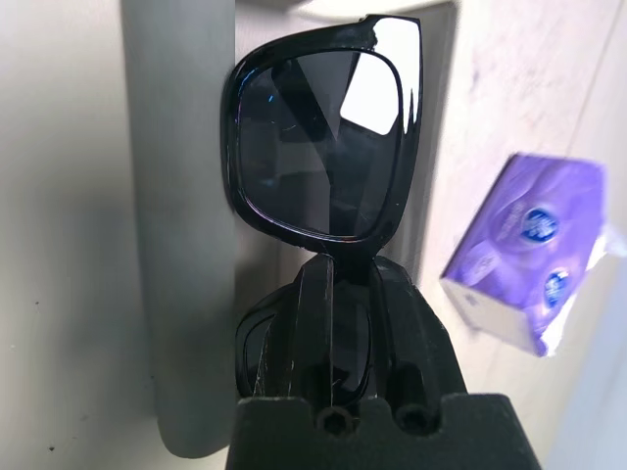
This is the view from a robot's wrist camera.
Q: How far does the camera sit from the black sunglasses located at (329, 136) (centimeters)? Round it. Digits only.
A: 11
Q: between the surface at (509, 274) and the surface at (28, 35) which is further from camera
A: surface at (509, 274)
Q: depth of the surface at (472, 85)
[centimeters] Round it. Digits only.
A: 24
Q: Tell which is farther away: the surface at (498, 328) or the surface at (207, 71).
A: surface at (498, 328)
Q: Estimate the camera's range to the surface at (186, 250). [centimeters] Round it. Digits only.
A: 11
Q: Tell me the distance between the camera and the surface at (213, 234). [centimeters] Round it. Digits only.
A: 12
